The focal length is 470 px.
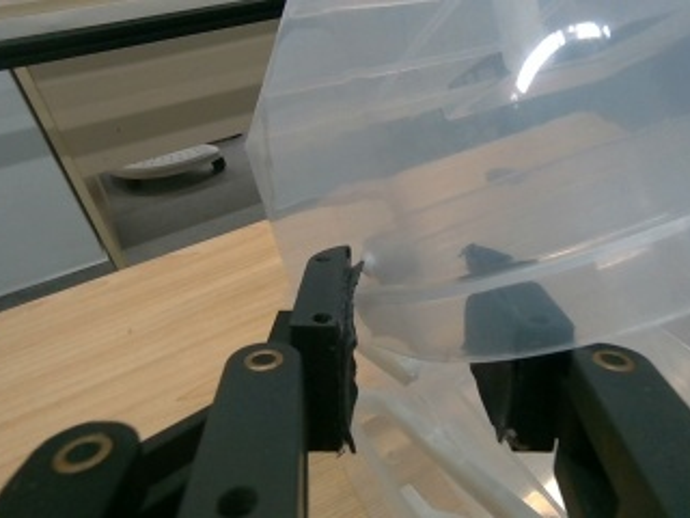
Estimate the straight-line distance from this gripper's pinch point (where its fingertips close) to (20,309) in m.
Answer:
0.423

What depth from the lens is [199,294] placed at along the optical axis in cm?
40.6

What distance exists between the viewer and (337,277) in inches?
3.75

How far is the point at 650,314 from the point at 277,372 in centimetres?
5.8

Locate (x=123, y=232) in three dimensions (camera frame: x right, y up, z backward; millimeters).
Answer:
(-763, 94, -1642)

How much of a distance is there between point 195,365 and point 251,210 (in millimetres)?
1371

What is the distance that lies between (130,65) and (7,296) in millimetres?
715

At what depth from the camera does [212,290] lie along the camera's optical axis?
1.343 feet

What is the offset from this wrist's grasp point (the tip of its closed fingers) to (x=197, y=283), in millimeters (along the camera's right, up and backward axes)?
(-144, -15, -305)

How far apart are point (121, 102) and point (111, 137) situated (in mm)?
97

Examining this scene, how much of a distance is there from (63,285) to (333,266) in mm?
1495

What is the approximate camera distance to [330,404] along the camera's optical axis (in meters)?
0.078

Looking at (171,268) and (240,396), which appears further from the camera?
(171,268)

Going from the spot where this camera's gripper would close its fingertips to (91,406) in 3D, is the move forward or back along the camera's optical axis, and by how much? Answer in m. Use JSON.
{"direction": "forward", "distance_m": 0.211}

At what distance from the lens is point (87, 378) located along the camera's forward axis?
0.345m

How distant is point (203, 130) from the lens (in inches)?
53.78

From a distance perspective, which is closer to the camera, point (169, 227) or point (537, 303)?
point (537, 303)

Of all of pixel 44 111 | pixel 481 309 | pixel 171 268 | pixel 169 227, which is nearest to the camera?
pixel 481 309

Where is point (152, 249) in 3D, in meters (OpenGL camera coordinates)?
(-0.624, 0.032, -1.538)

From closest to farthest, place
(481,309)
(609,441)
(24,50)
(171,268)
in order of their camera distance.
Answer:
1. (609,441)
2. (481,309)
3. (171,268)
4. (24,50)

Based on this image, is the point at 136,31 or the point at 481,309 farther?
the point at 136,31

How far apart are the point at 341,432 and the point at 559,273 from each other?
45 millimetres

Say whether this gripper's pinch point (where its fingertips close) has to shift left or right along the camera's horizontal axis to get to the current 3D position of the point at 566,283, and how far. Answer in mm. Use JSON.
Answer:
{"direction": "right", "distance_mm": 21}

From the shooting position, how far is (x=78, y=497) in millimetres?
51

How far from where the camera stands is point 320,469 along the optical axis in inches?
10.76

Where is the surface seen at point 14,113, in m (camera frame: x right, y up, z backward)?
(-0.772, 0.340, -1.111)

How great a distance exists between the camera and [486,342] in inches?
3.10
